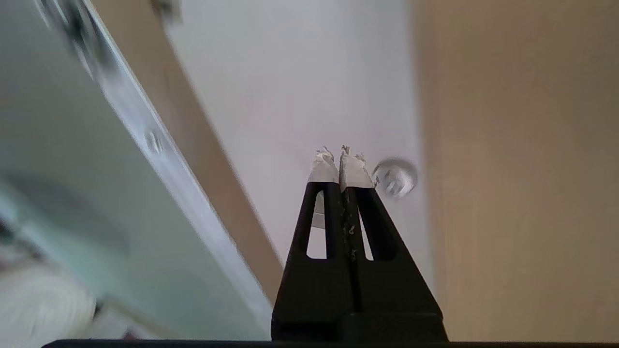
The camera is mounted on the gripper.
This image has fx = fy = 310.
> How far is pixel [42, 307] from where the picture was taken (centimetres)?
~59.2 cm
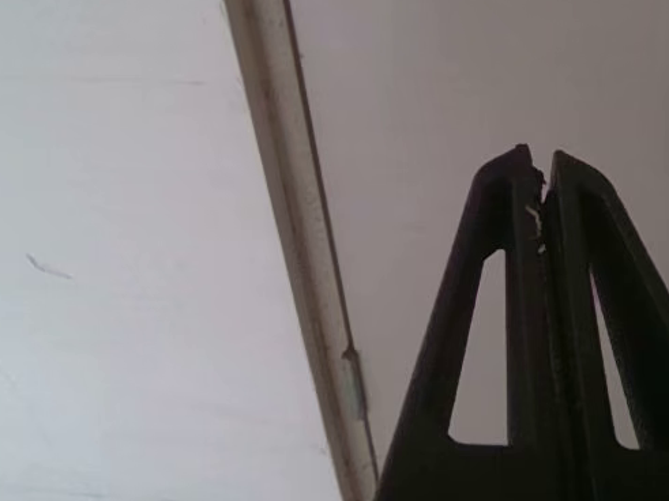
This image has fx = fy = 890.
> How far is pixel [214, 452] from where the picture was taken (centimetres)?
~101.1 cm
